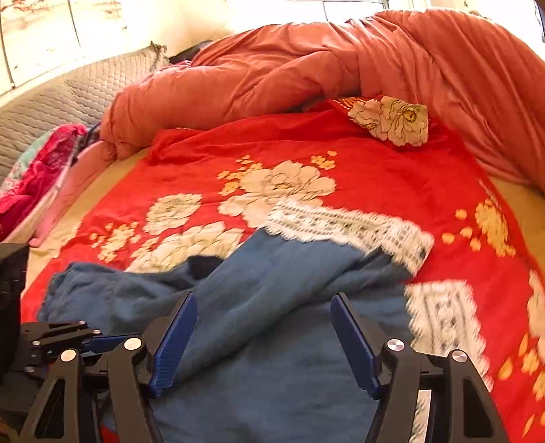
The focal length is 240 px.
I need to know if the pants @ (266, 389) is closer than 70 millimetres to the camera. True or false?
false
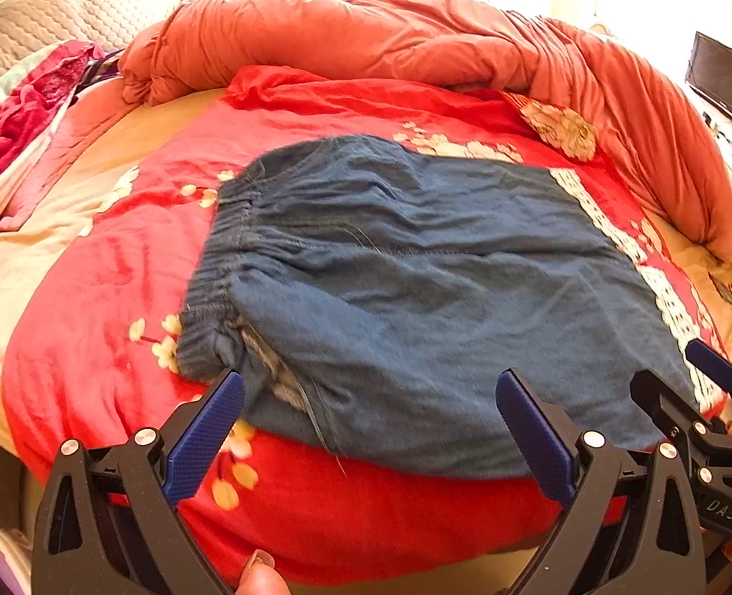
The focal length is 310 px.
I need to know if the surface at (402, 514) is closer than 300 millimetres to the camera. True or false?
true
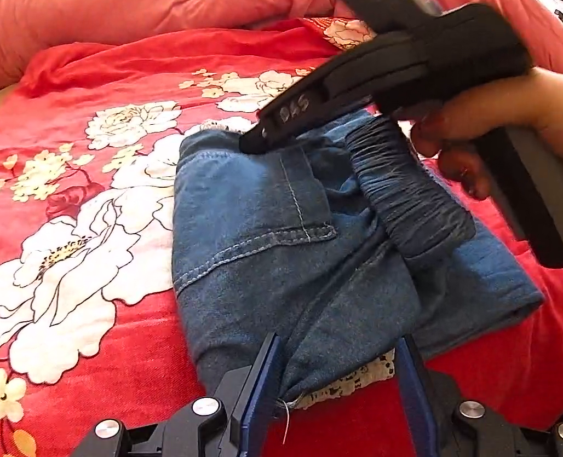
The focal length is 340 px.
I need to know if the red floral blanket @ (63, 189) is closer than 400 millimetres to the camera. True or false?
true
